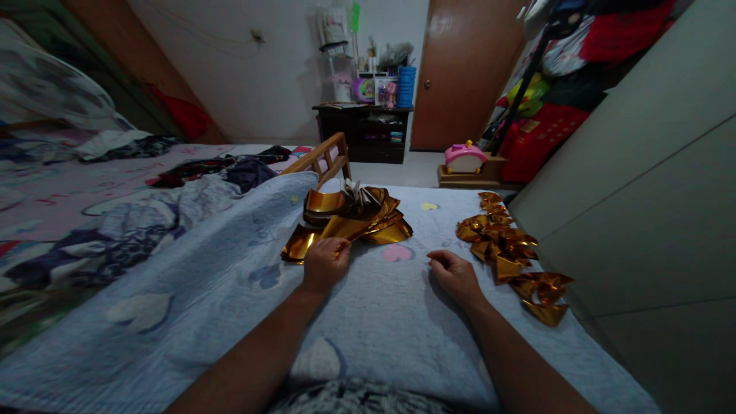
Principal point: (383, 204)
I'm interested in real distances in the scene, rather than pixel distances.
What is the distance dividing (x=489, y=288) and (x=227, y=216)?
0.601 m

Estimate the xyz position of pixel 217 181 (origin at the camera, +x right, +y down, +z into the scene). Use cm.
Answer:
(-49.1, -8.9, 52.9)

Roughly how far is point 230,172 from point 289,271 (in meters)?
0.481

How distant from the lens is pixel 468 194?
2.053 ft

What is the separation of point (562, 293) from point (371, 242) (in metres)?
0.395

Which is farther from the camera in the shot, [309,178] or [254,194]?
[309,178]

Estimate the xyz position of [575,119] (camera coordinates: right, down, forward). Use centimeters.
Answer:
(86.9, -50.9, 80.6)

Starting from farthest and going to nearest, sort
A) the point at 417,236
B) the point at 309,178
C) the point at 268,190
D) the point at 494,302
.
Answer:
the point at 309,178 > the point at 268,190 > the point at 417,236 > the point at 494,302

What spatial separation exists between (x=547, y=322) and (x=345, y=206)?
1.648ft

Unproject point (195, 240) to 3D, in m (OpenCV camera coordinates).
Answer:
(-0.362, 0.093, 0.343)

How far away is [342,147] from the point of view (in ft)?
3.780

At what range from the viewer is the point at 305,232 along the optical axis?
43.3cm

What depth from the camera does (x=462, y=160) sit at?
1117 mm

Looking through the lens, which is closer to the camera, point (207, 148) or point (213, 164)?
point (213, 164)

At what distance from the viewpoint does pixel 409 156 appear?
247.3 cm

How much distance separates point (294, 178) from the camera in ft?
2.032

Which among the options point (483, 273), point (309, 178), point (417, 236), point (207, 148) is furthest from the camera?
point (207, 148)

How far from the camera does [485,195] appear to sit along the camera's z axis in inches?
24.33

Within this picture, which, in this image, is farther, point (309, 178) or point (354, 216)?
point (309, 178)

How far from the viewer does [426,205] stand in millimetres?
579

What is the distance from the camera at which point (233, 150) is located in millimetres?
1127

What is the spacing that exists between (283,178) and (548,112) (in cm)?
123.4

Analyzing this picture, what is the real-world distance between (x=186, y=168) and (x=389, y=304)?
3.666 ft
